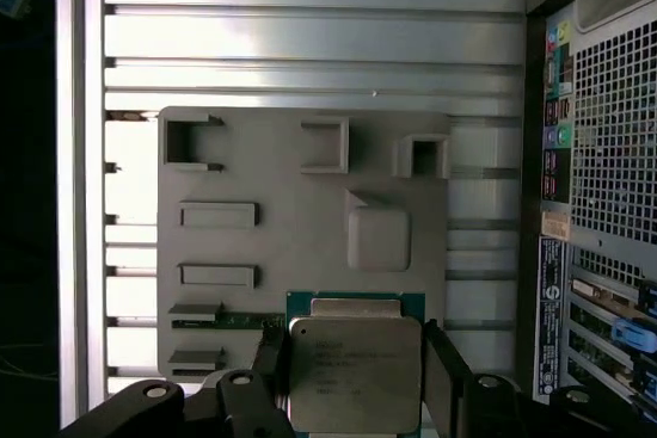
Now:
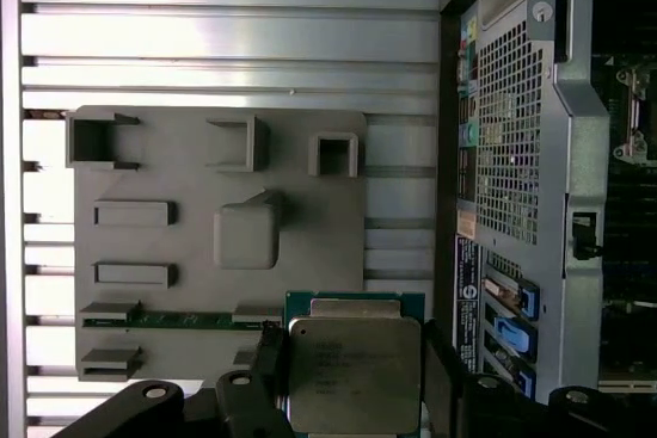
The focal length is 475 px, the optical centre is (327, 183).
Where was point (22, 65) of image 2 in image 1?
[104, 66]
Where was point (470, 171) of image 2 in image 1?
[561, 172]
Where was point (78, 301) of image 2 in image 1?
[160, 302]
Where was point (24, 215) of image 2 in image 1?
[105, 216]
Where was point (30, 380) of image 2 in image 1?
[110, 381]
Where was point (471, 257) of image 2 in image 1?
[554, 258]
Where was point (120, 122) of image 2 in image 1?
[208, 123]
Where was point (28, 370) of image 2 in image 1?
[108, 371]
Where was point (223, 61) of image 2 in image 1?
[303, 62]
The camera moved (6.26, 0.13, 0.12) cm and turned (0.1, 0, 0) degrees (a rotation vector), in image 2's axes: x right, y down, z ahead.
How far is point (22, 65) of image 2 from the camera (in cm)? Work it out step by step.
Same point in image 1: (104, 66)
Lens distortion: small
Corrected for the turn = (104, 66) rotated by (-0.1, 0, 0) degrees = (104, 67)
Shift in x = 104 - 22 = 82 px
Pixels from centre = 104 - 327 = -223 px
Depth = (focal length * move right - pixels from centre * move ahead) / shift = (475 * 6.26 - (-223) * 0.12) / 82 = (2973.5 - (-26.76)) / 82 = 3000.26 / 82 = 36.6 cm
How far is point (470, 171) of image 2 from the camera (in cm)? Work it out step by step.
Same point in image 1: (561, 172)
Lens distortion: small
Corrected for the turn = (561, 172) rotated by (-0.1, 0, 0) degrees = (561, 173)
Shift in x = 561 - 470 = 91 px
Pixels from centre = 561 - 327 = 234 px
Depth = (focal length * move right - pixels from centre * move ahead) / shift = (475 * 6.26 - 234 * 0.12) / 91 = (2973.5 - 28.08) / 91 = 2945.42 / 91 = 32.4 cm
